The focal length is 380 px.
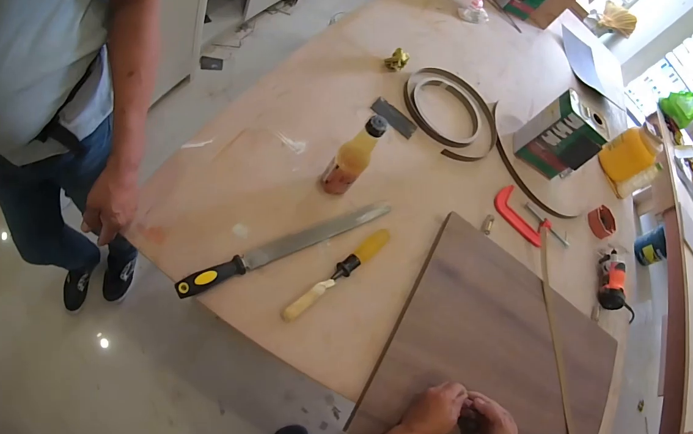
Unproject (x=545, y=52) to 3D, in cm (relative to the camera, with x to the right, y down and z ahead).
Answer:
(86.0, -72.9, 137.5)

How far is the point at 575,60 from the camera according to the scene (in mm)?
1476

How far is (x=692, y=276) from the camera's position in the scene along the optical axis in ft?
3.72

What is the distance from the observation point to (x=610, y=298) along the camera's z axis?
32.13 inches

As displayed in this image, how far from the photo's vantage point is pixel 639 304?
7.461ft

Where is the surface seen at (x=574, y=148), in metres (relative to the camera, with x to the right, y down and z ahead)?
(0.586, -0.178, 0.837)

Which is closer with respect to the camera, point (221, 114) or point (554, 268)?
point (221, 114)

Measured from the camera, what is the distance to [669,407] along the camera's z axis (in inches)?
36.84

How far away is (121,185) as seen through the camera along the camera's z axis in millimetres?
473

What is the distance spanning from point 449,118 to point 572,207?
0.46 meters

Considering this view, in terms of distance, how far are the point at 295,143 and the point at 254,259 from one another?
24.8 cm

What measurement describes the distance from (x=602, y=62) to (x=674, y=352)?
1.62m

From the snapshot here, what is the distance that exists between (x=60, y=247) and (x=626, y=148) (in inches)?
79.22

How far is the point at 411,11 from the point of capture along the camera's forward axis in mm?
1063

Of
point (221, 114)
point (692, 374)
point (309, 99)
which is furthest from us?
point (692, 374)

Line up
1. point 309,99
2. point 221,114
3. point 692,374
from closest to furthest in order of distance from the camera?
point 221,114 < point 309,99 < point 692,374

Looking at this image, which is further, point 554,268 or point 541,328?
point 554,268

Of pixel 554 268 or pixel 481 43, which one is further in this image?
pixel 481 43

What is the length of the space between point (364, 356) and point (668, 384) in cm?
146.5

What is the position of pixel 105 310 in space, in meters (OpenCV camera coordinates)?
(-0.869, 0.332, 1.114)

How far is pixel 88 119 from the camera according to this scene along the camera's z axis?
1.604ft

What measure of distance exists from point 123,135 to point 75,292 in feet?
3.15

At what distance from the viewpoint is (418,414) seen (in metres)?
0.51
